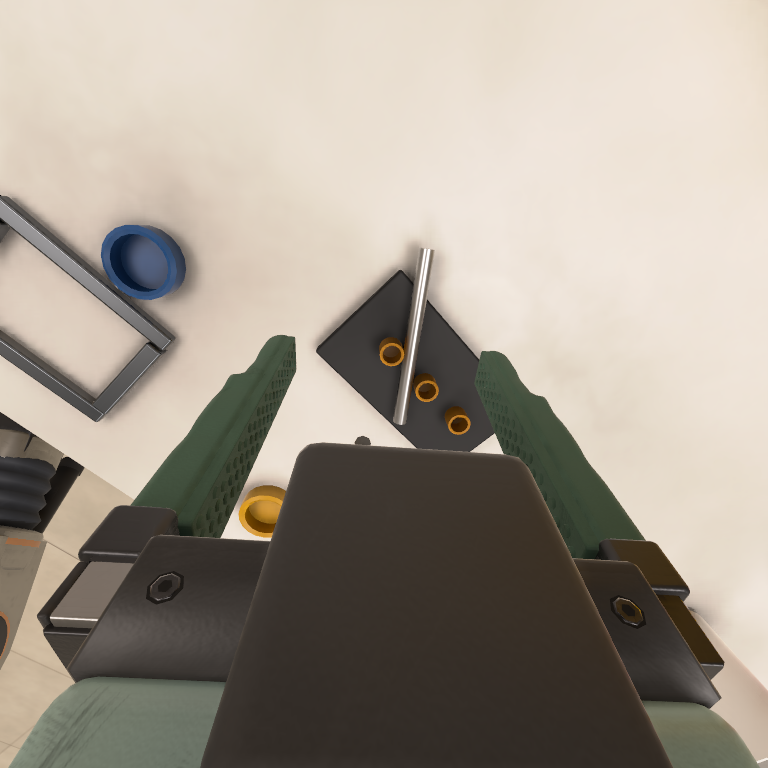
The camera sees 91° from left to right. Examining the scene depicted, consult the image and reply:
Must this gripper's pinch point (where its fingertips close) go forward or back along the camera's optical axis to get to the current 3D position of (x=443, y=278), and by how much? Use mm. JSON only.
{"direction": "forward", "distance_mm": 85}

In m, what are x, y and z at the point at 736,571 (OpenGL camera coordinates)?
(0.348, -0.185, -0.373)

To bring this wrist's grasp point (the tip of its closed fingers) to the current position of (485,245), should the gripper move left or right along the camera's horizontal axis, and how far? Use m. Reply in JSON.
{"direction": "right", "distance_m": 0.065}

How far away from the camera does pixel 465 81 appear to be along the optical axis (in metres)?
0.212

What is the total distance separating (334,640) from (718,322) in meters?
0.352

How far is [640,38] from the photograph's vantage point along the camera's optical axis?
20.8 cm

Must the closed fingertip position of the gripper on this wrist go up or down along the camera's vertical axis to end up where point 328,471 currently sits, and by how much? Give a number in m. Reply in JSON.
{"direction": "down", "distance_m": 0.021}

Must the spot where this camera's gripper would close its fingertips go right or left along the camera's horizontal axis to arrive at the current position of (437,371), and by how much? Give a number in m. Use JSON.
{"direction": "right", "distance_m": 0.036}

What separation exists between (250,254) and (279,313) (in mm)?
41

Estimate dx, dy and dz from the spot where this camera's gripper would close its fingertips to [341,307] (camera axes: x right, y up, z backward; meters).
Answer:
(-0.031, 0.042, -0.090)

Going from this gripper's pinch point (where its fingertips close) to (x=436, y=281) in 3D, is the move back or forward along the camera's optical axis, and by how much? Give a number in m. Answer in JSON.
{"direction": "forward", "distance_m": 0.085}

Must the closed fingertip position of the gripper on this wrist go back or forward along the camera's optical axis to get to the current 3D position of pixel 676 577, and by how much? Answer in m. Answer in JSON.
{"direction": "back", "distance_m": 0.097}

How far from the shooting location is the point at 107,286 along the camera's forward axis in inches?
9.44

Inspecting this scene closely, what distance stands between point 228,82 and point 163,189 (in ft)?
0.231

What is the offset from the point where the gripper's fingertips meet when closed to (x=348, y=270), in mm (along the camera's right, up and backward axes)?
(-25, 64, -80)

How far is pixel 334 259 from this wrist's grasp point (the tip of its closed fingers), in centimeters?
11.0

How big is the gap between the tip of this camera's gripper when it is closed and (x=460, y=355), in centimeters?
10.9

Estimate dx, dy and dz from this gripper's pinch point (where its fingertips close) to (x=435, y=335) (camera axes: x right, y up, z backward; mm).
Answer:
(34, 23, -89)

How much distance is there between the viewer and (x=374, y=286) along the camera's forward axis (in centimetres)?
25.3

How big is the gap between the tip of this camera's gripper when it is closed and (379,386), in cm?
10.3
